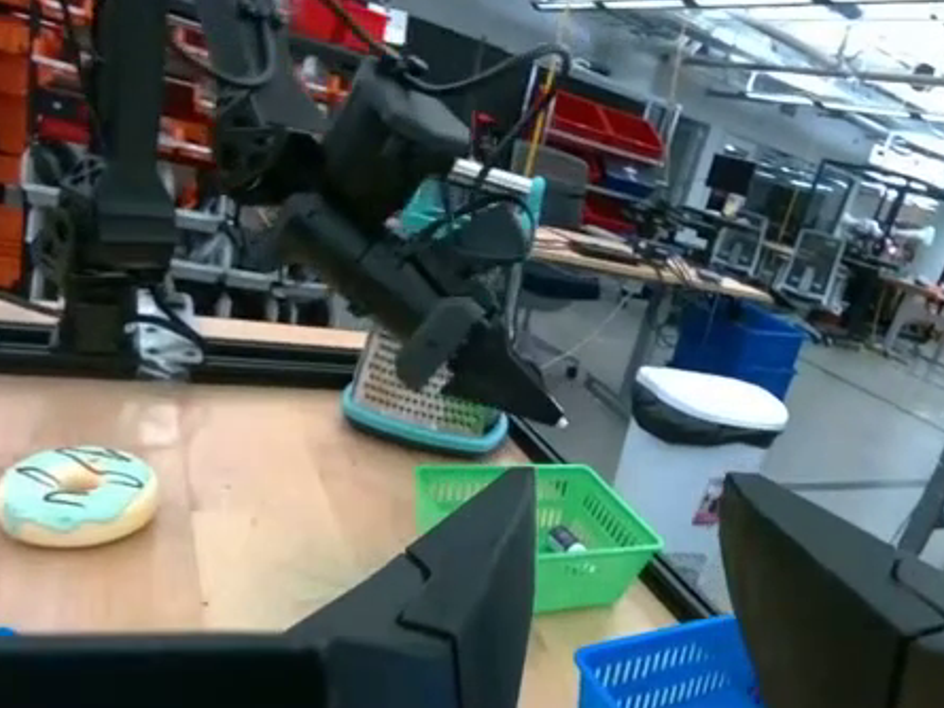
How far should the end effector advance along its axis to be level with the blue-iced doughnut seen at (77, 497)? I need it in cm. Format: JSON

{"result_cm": 24.7}

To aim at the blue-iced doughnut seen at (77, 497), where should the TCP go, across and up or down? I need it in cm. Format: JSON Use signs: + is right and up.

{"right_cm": -29.0, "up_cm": -14.8}

